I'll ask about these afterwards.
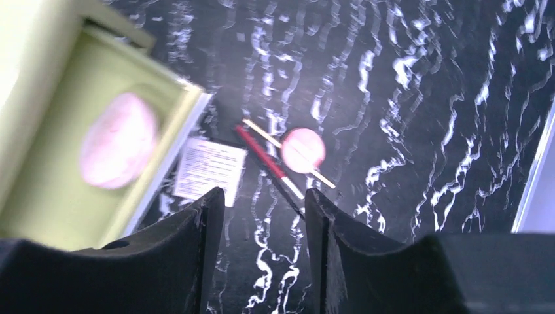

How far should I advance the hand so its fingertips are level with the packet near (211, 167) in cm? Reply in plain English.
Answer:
The along-axis distance from the fingertips to the packet near (211, 167) works out to 15.1cm.
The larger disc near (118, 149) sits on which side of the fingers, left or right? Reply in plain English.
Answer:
In the photo, the larger disc near (118, 149) is found to the left of the gripper.
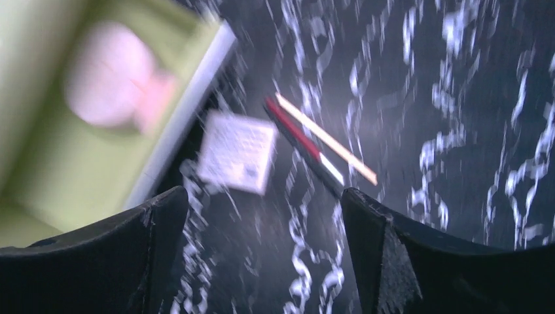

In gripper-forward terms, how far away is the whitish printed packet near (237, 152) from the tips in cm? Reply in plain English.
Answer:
The axial distance from the jaws to the whitish printed packet near (237, 152) is 14.2cm.
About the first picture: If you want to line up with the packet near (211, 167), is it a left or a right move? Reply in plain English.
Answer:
To line up with the packet near (211, 167), the gripper must shift left.
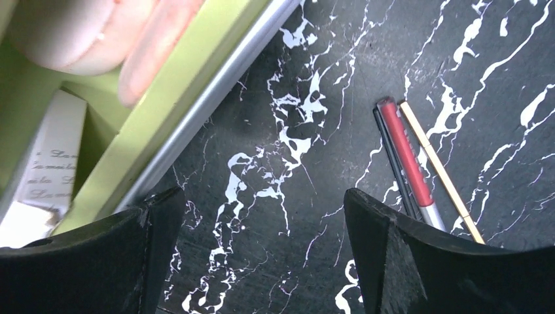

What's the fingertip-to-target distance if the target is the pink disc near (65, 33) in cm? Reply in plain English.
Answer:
From the fingertips, the distance to the pink disc near (65, 33) comes to 10.6cm.
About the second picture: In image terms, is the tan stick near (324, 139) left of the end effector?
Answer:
no
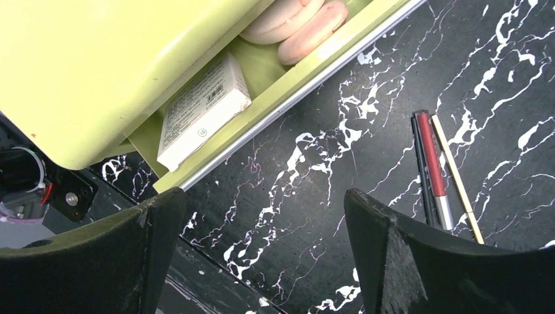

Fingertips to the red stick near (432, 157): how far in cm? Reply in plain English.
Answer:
Measured at the fingertips, my distance to the red stick near (432, 157) is 22.7cm.
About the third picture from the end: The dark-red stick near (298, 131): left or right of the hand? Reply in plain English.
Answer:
The dark-red stick near (298, 131) lies to the gripper's right.
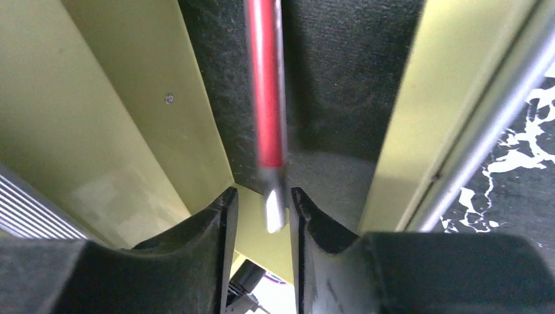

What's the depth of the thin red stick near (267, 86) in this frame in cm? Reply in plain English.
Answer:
The thin red stick near (267, 86) appears at a camera distance of 12.5cm.
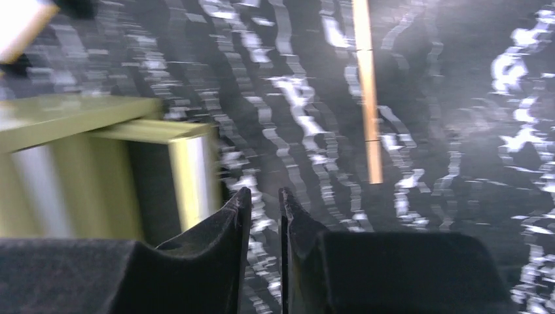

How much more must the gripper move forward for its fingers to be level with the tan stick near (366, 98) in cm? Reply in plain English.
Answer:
The fingertips would draw even with the tan stick near (366, 98) after a forward move of 10.7cm.
